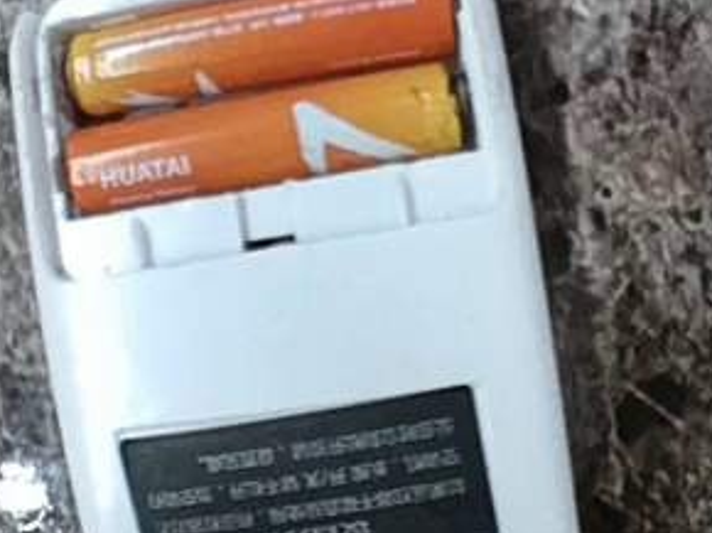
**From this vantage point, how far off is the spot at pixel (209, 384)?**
8.3 cm

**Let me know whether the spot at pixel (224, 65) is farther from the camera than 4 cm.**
Yes

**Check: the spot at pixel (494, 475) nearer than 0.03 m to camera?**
No

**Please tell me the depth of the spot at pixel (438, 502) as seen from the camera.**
8.2 cm

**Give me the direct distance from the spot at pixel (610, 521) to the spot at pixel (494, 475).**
2.7 cm

